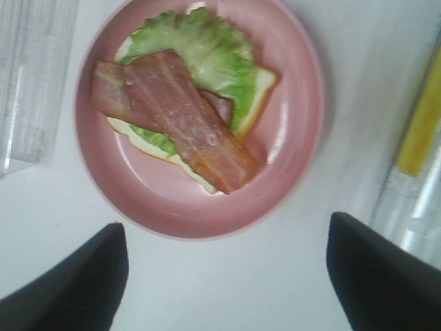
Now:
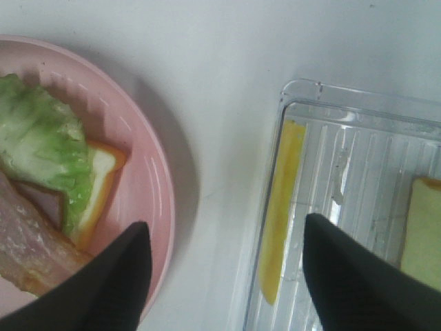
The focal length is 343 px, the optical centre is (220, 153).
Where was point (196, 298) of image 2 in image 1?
[321, 206]
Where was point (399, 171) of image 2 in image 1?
out of view
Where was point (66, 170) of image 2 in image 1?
[237, 82]
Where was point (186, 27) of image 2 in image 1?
out of view
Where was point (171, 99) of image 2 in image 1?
[320, 33]
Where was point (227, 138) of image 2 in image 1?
[367, 69]
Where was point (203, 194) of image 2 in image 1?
[339, 117]
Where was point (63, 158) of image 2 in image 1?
[235, 72]
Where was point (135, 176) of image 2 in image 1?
[283, 97]
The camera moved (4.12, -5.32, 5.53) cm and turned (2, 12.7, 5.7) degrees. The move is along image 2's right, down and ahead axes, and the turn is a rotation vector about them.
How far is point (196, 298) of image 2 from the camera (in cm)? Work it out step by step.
In image 1: (321, 206)
Lens distortion: small
With the camera's turn undone = (321, 206) rotated by (-2, -12.7, -5.7) degrees = (248, 210)
Shift in y = 210 - 298 = -88 px
Pixels from centre = 210 - 153 = 57 px
Depth = (focal length × move down - pixels from centre × move ahead) / shift = (343 × (-5.32) - 57 × 5.53) / (-88) = (-1824.76 - 315.21) / (-88) = -2139.97 / (-88) = 24.3 cm
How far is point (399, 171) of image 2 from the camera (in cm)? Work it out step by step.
In image 1: out of view, so can't triangulate
Depth ≈ 23.5 cm
